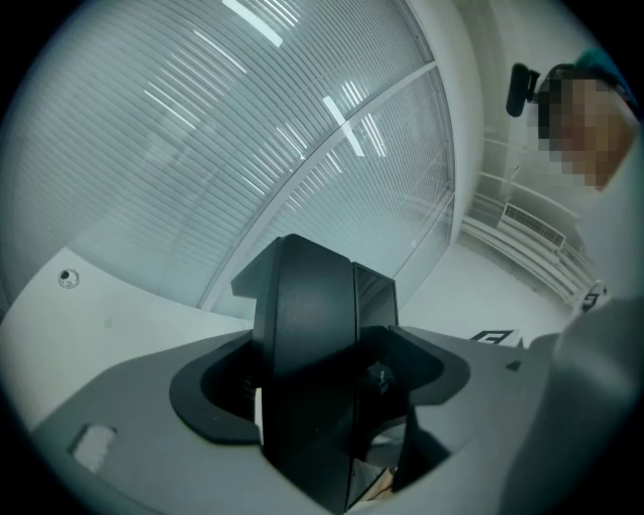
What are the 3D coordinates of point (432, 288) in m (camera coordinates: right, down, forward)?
(1.481, 0.429, 1.778)

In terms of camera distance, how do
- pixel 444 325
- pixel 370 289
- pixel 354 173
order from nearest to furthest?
pixel 370 289, pixel 354 173, pixel 444 325

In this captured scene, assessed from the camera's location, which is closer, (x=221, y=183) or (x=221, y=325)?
(x=221, y=183)

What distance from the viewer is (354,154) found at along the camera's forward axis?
1.586 ft

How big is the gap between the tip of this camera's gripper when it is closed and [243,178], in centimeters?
42.0

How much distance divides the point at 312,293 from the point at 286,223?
438mm

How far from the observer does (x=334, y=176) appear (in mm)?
493

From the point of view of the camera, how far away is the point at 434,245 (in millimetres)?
1423

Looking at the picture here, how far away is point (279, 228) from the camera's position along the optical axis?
49.1cm

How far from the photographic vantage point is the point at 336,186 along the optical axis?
518mm

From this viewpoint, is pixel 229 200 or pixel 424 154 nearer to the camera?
pixel 229 200

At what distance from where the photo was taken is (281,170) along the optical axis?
15.44 inches

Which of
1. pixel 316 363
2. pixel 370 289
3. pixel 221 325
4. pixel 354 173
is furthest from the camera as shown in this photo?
pixel 354 173

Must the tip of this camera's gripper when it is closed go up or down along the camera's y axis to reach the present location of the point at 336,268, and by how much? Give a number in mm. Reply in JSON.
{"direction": "up", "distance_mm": 45}

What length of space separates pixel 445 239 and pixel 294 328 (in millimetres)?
2194

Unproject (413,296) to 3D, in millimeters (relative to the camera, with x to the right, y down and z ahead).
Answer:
(1218, 537, 1843)

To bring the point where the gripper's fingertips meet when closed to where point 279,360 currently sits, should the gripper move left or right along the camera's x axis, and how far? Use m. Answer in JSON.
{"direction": "left", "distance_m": 0.031}

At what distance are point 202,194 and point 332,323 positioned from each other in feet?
1.432

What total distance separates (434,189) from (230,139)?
121.9 centimetres

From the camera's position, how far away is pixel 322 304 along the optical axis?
94 mm

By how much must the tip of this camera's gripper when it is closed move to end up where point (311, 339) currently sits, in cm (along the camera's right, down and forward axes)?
(-1.5, -0.4, -2.7)

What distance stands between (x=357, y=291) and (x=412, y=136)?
34.31 inches

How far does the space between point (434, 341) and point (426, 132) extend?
3.402 ft

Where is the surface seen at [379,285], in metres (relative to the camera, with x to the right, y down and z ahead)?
(0.048, 0.024, 0.122)

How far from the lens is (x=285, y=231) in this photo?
0.508 m

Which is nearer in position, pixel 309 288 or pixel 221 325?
pixel 309 288

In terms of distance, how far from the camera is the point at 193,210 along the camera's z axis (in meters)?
0.321
